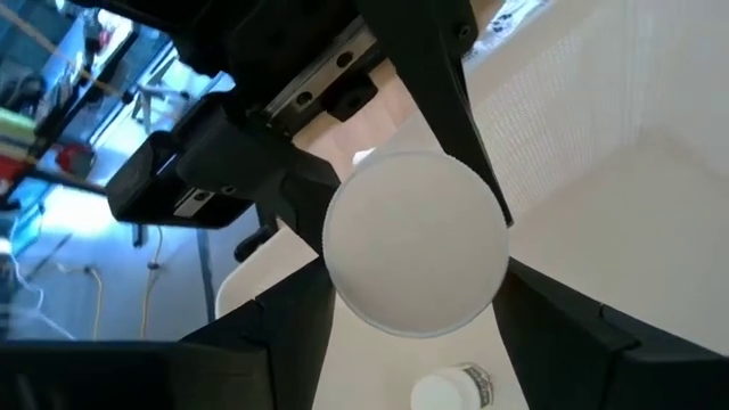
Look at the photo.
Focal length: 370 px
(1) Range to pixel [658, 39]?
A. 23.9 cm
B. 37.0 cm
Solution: A
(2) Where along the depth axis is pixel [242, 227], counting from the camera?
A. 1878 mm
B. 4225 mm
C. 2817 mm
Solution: A
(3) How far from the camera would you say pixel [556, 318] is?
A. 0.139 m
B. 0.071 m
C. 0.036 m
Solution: B
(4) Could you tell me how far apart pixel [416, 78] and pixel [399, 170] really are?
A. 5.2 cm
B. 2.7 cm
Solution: A
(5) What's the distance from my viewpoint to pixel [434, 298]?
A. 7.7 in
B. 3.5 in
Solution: B
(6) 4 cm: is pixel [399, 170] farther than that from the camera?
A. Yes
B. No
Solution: A
